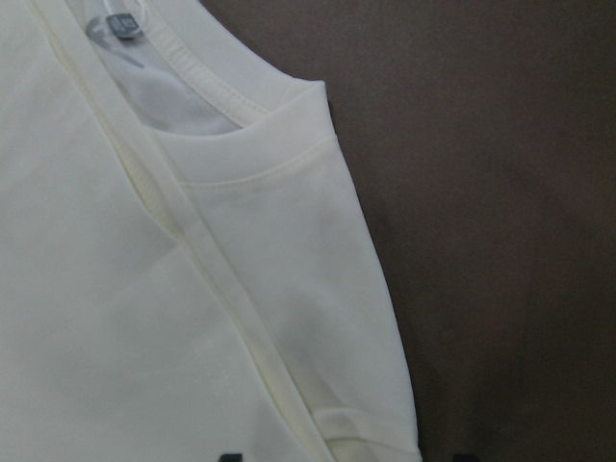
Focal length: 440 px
**the depth at the point at [576, 317]? Answer in cm. Use a full sentence.**
The distance between the lens and the point at [576, 317] is 15.0 cm.

**Find which of the point at [500, 83] and the point at [58, 92] lies farther from the camera. Use a full sentence.**
Of the two, the point at [500, 83] and the point at [58, 92], the farther is the point at [58, 92].

**distance camera the point at [474, 417]
Answer in cm. Use a full sentence.**
From where the picture was taken, the point at [474, 417] is about 15.4 cm away.

**The point at [383, 428] closer than 24 cm to the lens?**
yep

**I'd like to know the distance between the point at [474, 417] and the point at [383, 428]. Answer in cm. Use a full sentence.**
The real-world distance between the point at [474, 417] and the point at [383, 428] is approximately 3.2 cm.

**So how far away from us is the point at [551, 442] in this picture? Answer in cm. Use a full sentence.**
The distance from the camera to the point at [551, 442] is 14.8 cm.

**From the camera, how far is the point at [371, 272]? Answer in cm. Use a full sentence.**
In camera coordinates, the point at [371, 272] has a depth of 16.7 cm.

